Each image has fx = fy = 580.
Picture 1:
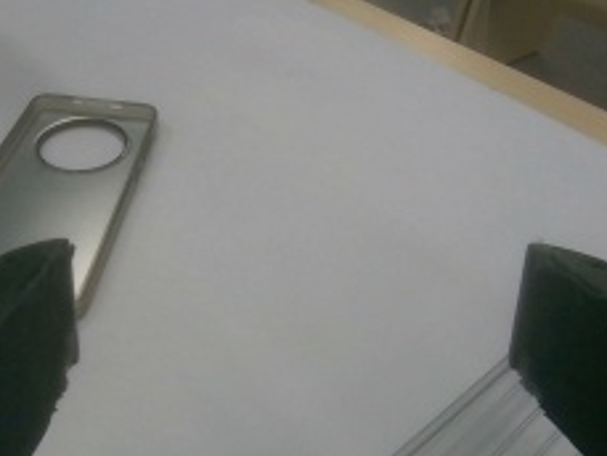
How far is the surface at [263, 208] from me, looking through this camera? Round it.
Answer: 0.31 metres.
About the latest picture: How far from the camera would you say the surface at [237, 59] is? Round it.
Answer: 0.44 metres.
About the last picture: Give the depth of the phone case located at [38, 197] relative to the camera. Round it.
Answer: 0.29 metres.
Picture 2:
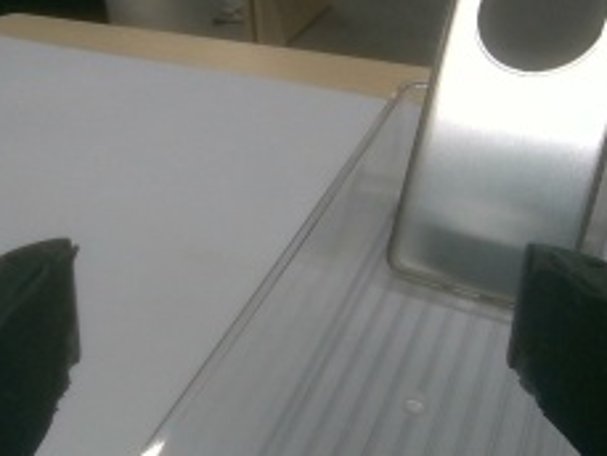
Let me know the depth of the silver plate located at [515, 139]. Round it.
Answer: 0.27 metres.
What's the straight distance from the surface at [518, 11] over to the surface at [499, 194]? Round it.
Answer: 0.08 metres.
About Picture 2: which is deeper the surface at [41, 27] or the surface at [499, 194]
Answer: The surface at [41, 27].
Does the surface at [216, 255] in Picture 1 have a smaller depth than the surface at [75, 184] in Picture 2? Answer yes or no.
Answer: Yes.
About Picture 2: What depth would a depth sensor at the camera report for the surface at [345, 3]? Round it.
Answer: 2.26 metres.
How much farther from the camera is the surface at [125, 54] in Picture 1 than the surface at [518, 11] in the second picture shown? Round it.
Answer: 0.15 metres.
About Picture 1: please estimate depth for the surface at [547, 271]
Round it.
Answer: 0.09 metres.
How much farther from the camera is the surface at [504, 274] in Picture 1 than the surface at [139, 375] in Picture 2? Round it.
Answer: 0.05 metres.
